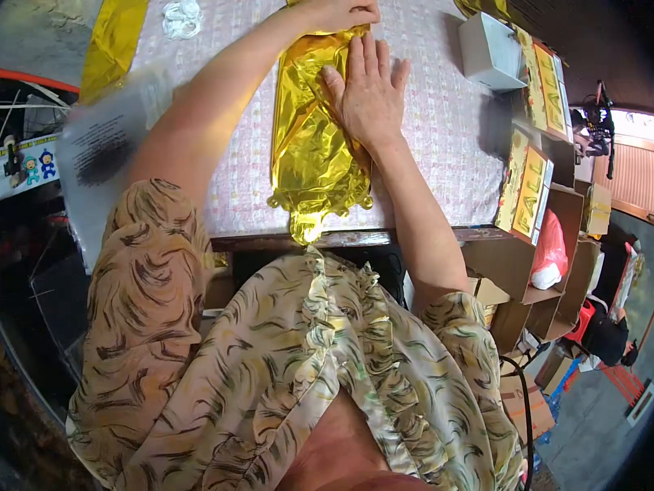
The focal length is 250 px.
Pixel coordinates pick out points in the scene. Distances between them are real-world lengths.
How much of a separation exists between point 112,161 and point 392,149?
384mm

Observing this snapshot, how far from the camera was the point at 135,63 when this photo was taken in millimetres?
224

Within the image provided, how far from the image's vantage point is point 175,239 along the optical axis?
0.508 feet

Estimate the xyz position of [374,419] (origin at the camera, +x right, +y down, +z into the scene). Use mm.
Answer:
(42, 140, 166)

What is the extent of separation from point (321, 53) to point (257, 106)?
4.79 inches

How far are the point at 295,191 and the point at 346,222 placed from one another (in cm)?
8.4

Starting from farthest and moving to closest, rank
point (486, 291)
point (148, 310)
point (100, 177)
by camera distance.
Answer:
1. point (486, 291)
2. point (100, 177)
3. point (148, 310)

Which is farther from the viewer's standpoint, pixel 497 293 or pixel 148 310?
pixel 497 293

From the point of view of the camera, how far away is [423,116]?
0.326 metres

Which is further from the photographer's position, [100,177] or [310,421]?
[100,177]

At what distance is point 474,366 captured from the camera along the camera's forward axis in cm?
21.5

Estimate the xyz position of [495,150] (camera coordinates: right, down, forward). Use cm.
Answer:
(30.3, -16.4, 34.9)

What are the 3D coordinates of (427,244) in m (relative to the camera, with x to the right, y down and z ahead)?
(0.125, -0.001, 0.296)

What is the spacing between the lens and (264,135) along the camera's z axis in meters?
0.304

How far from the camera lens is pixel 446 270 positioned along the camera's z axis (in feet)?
0.954

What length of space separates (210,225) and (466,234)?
396mm

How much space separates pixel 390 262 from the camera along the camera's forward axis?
0.461 metres

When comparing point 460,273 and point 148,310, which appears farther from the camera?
point 460,273

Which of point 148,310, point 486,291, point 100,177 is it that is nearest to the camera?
point 148,310

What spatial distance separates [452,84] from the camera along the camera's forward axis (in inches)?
12.39

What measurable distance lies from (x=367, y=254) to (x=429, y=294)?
0.575 ft

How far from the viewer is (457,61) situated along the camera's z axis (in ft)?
0.988

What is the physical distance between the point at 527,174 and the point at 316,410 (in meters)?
0.521
